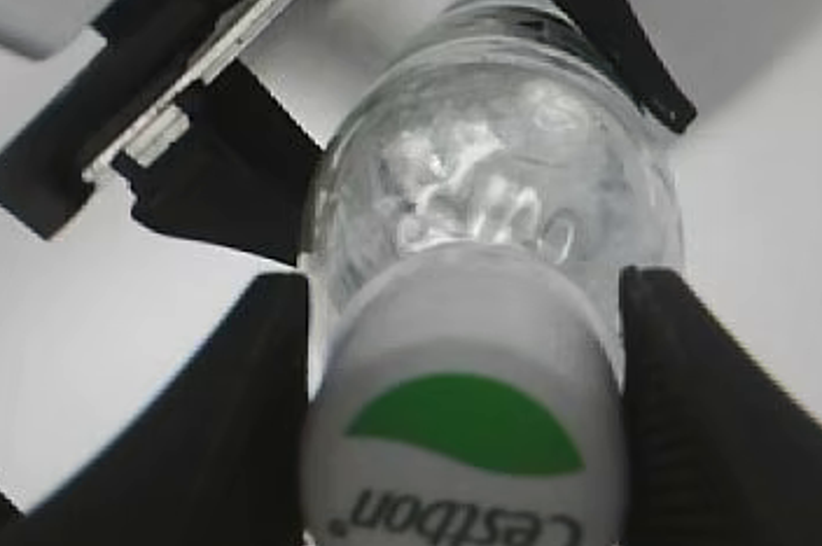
Straight-line range from the fingertips to the white cap: 0.7 in.
Your fingertips get to the bottle if you move the hand 0.2 in to the right, 0.0 in up and 1.5 in forward.
